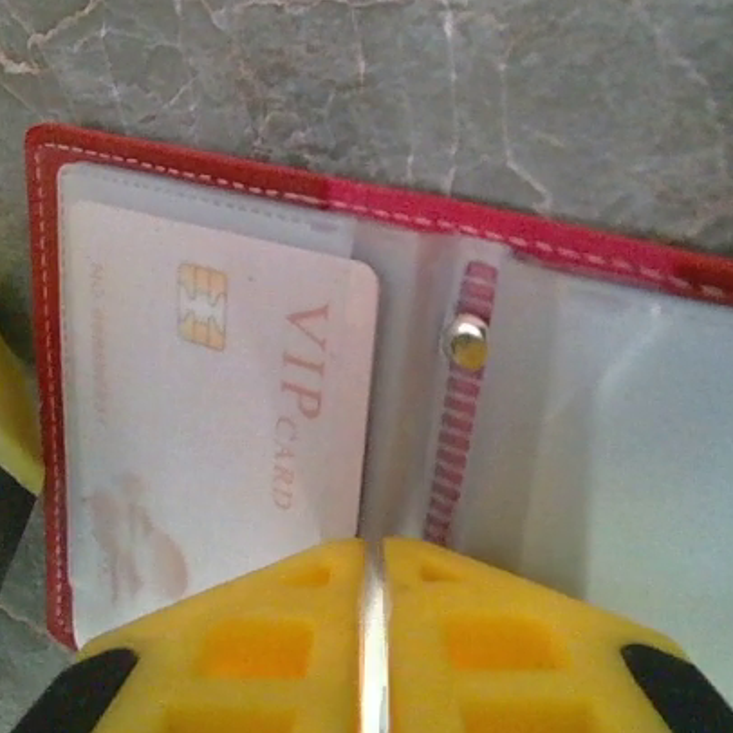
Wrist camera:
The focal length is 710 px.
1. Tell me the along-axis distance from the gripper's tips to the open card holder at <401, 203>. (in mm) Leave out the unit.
14
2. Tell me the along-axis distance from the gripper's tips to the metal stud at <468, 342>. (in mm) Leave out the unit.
6
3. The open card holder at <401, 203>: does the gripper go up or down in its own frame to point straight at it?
up
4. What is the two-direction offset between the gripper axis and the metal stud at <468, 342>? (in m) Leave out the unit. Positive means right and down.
+0.011, -0.031
